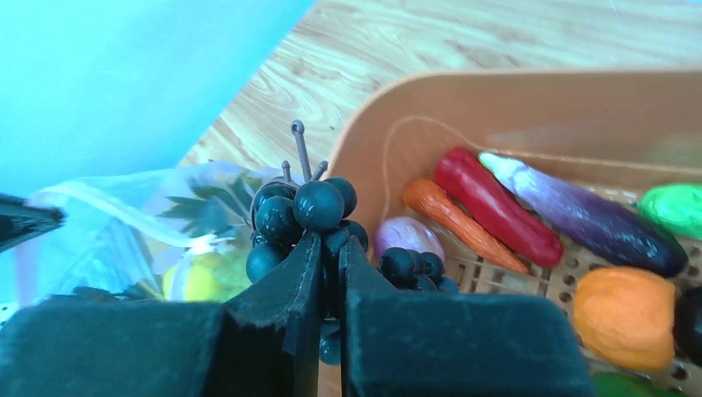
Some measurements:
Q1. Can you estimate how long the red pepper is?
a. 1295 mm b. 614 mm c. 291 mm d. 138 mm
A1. d

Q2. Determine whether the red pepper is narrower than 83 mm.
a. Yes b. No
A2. a

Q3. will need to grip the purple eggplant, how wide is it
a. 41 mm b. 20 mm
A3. a

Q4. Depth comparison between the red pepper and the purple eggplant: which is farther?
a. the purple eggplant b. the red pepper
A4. b

